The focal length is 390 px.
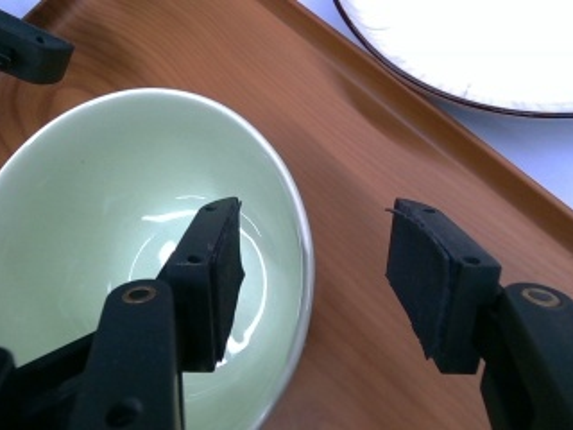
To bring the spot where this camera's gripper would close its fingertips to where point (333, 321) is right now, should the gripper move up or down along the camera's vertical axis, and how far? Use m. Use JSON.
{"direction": "down", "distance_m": 0.038}

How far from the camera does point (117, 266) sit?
0.572 feet

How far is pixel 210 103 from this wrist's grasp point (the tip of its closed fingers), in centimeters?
5.3

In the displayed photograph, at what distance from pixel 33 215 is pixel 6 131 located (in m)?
0.12

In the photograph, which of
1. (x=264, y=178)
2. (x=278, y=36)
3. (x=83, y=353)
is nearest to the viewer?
(x=83, y=353)

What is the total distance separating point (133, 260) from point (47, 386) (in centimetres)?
11.7

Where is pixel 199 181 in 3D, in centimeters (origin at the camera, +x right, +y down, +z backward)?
(-3.7, -1.4, -16.6)

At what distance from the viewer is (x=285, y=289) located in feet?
0.52

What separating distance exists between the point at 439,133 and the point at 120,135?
0.423ft

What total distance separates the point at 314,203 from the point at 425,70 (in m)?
0.07

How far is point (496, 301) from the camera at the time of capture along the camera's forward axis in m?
0.07

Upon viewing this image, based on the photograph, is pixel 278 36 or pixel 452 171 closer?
pixel 452 171

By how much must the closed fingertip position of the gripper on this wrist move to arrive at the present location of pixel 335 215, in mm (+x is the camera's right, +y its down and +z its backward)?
(14, -6, -60)

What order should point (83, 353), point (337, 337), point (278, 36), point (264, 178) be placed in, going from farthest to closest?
point (278, 36) > point (337, 337) > point (264, 178) > point (83, 353)

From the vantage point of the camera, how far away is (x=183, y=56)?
21.1cm

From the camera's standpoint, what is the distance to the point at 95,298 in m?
0.17

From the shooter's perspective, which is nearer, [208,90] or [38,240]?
[38,240]

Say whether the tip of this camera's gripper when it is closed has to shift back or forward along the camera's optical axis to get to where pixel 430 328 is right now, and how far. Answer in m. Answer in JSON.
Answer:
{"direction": "back", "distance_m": 0.031}

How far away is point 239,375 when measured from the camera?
154 mm

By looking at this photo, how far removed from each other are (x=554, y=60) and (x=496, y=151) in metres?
0.05

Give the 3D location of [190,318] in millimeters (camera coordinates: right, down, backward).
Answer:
(-18, 20, -75)

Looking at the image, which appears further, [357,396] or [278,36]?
[278,36]

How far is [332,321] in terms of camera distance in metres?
0.16

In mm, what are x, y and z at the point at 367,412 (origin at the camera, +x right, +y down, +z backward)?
(31, 76, -150)

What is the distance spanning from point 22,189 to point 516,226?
18.7 cm

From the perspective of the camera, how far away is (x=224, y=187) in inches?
6.41

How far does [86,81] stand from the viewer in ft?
0.72
